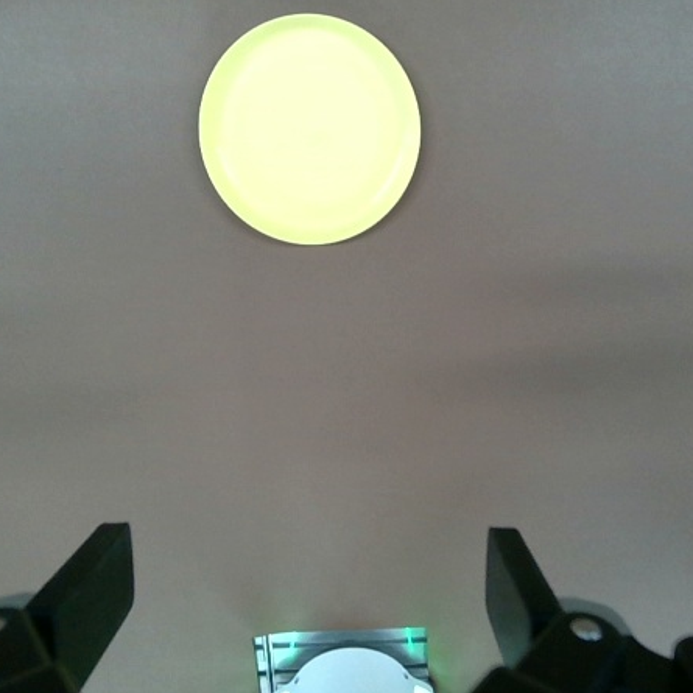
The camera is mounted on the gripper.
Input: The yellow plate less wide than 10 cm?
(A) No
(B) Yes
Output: A
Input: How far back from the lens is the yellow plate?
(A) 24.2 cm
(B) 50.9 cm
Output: B
